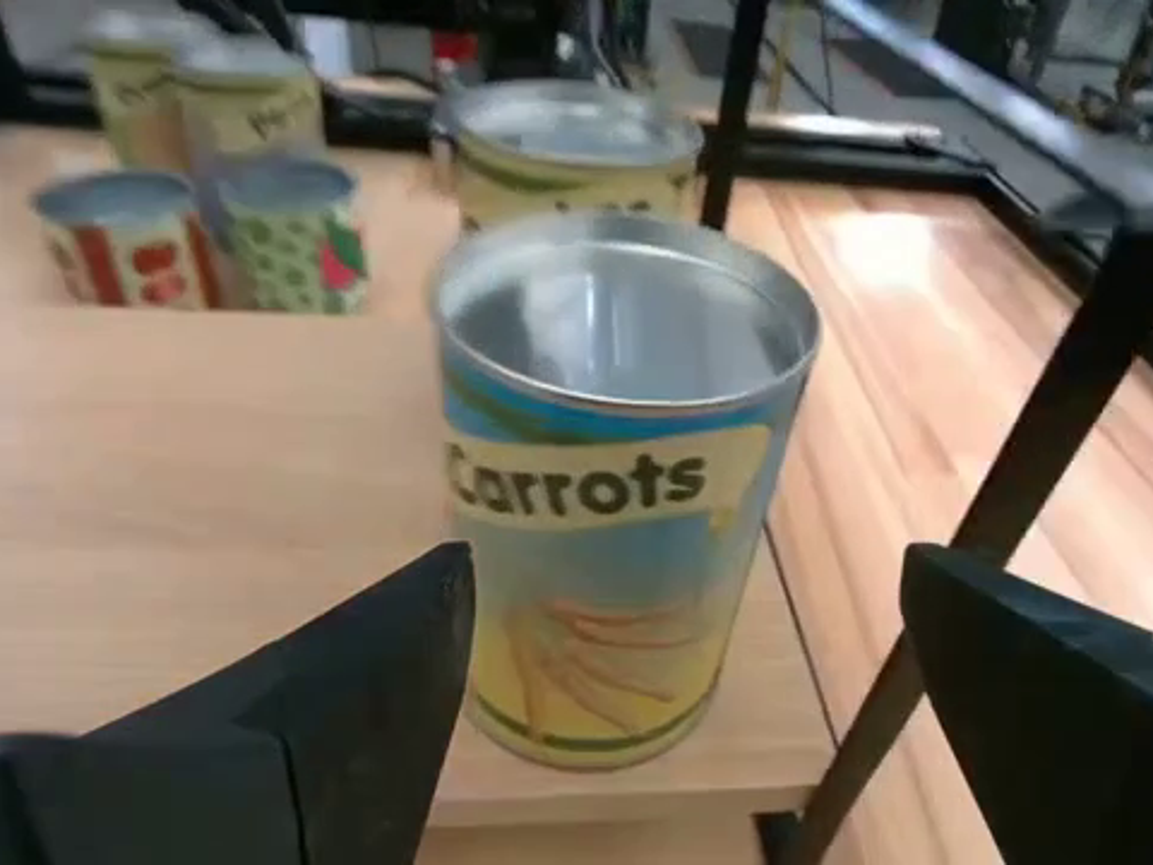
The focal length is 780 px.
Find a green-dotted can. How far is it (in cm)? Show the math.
Position in the image: (287, 193)
Opposite edges: (232, 244), (358, 229)
Size in the image = sqrt((358 - 232)^2 + (244 - 229)^2) = 127 px
Real size ≈ 5.8 cm
Depth = focal length * real size / size in the image = 780 * 5.8 / 127 = 35.6 cm
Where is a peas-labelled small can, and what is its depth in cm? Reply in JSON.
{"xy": [133, 39], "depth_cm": 38.4}
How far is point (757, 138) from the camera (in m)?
0.62
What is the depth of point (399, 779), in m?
0.08
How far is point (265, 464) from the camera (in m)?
0.23
